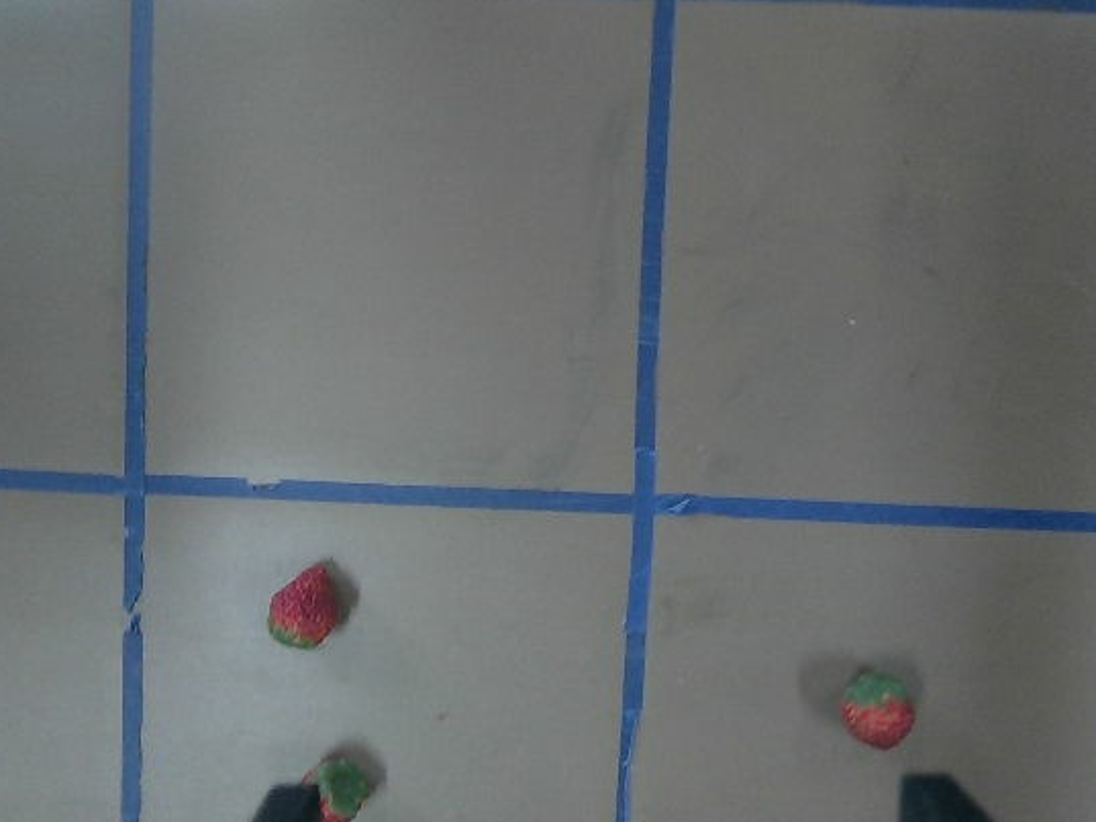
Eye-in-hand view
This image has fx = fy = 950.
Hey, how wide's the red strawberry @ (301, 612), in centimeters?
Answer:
Around 3.6 centimeters.
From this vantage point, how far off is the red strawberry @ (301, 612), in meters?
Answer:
Around 0.434 meters.
